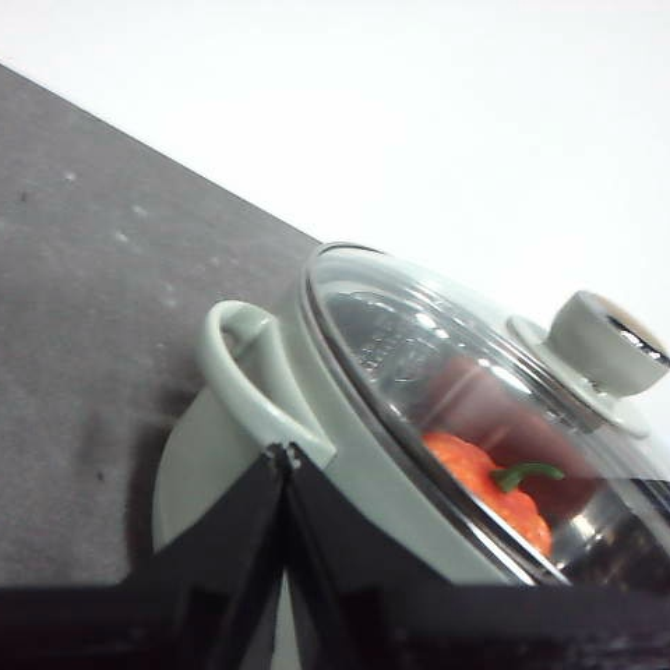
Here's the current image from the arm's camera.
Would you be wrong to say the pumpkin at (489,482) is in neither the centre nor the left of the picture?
no
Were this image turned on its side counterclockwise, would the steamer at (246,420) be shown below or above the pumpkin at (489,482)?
below
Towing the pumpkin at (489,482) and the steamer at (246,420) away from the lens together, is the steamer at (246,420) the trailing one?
yes
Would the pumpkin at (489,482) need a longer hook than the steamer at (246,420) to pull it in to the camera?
yes
